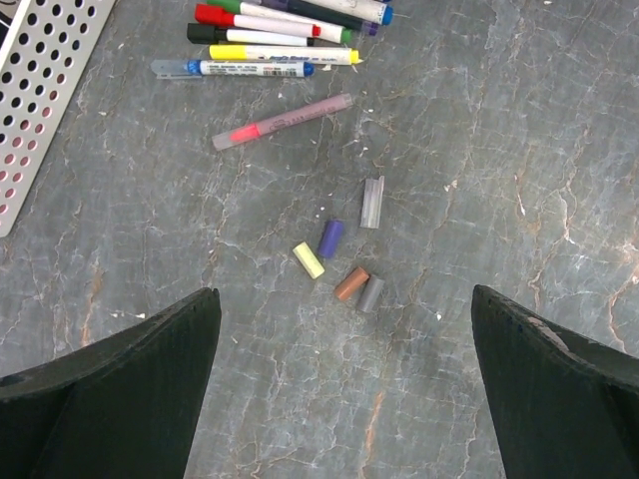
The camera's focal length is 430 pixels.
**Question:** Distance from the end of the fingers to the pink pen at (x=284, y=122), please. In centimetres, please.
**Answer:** 23.8

